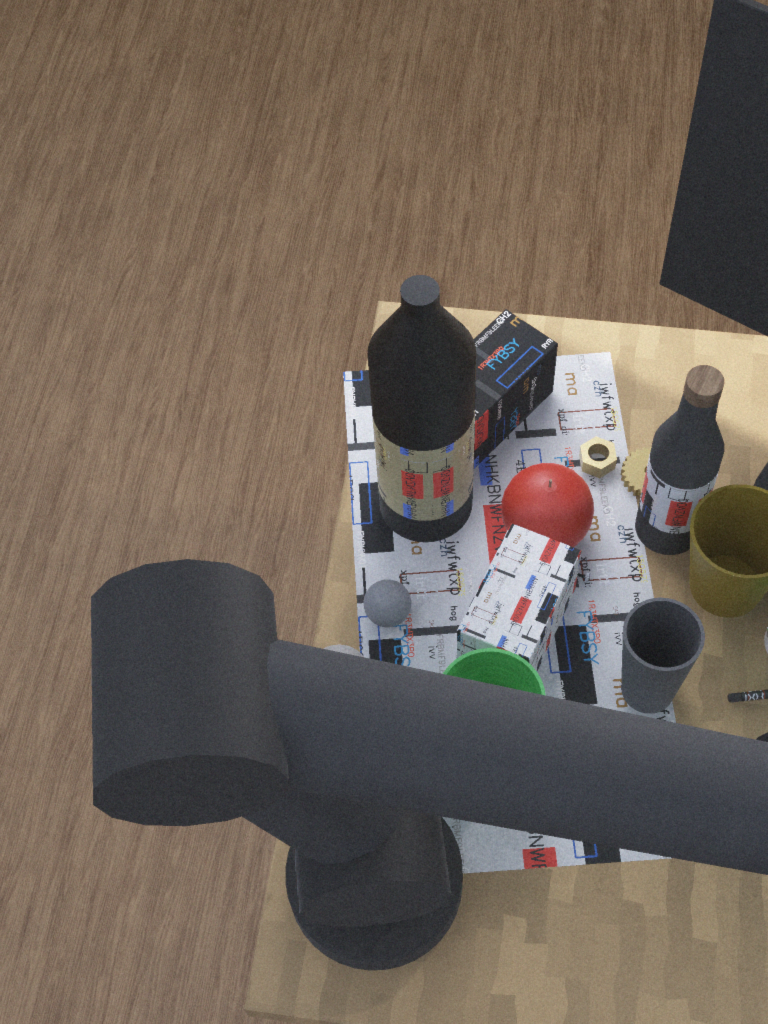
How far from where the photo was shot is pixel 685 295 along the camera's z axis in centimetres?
130.3

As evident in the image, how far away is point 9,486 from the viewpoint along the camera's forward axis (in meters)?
2.311

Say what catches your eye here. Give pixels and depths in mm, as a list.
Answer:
- bottle (423, 415): 1160 mm

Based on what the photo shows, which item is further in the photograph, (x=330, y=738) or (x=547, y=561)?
(x=547, y=561)

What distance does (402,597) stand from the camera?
1267mm

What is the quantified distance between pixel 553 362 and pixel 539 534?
0.669 ft

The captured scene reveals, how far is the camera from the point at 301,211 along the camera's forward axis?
2587 mm

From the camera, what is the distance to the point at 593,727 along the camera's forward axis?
0.866 metres

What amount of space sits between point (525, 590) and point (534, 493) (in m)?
0.097

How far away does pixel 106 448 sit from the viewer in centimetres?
234.1

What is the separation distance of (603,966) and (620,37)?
2102 millimetres

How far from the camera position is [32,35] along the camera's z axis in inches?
112.30

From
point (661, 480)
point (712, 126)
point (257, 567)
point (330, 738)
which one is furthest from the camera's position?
point (257, 567)

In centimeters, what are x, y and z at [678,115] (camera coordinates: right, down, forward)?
(54.6, -73.5, 267.1)

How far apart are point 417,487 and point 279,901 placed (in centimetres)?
36.7

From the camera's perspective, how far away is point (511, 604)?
1.217 m

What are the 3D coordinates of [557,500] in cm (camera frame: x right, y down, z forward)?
(15.3, -1.0, 126.8)

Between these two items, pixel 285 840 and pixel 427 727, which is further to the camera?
pixel 285 840
